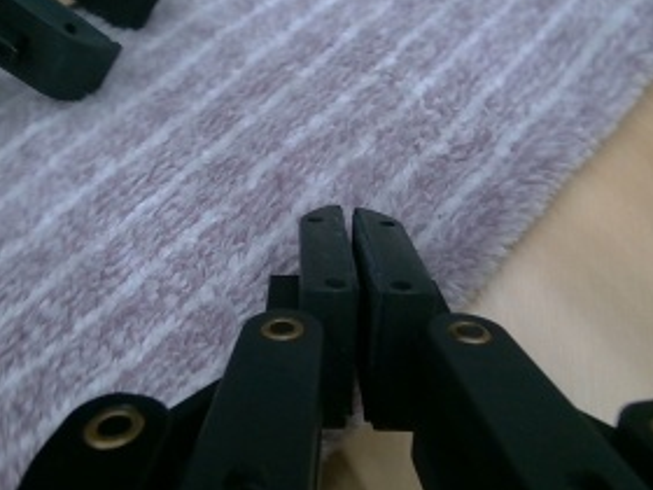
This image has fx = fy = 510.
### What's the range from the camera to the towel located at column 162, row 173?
Approx. 13 cm

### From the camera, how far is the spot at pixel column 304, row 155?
Approx. 13 cm

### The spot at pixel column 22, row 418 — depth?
Approx. 9 cm

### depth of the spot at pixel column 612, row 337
Approx. 11 cm

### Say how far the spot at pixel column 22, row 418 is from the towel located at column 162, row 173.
Approx. 6 cm

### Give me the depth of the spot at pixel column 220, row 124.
Approx. 14 cm

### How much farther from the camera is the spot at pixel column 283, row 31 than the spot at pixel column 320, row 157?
Approx. 3 cm

